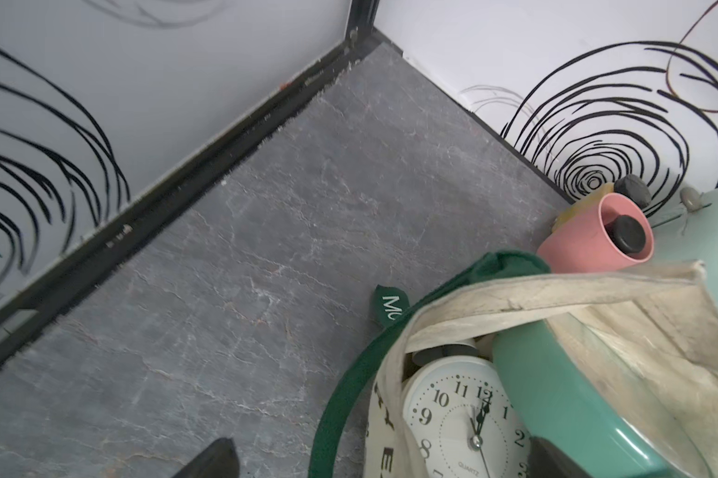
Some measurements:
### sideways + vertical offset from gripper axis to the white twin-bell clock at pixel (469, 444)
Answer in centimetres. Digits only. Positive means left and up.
[-5.3, -8.5]

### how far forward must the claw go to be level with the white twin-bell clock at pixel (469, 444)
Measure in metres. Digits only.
0.062

